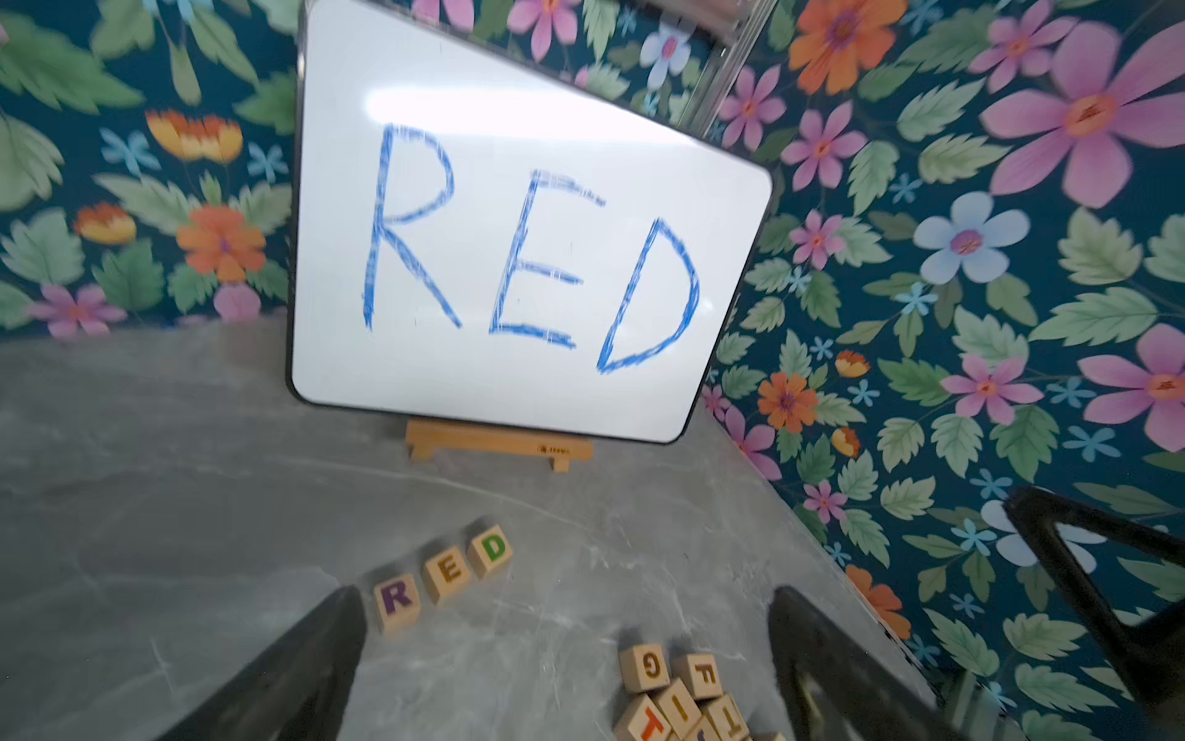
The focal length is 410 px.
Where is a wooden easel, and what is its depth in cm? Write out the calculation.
Location: (498, 445)
Edge pixels: (406, 438), (592, 455)
Span in the image = √((592 − 406)² + (455 − 438)²) = 187 px
True span ≈ 19.0 cm
Distance from the camera = focal length × true span ÷ span in the image = 410 × 19.0 ÷ 187 = 41.7 cm
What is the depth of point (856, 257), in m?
0.516
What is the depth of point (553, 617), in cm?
38.1
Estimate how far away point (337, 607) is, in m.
0.078
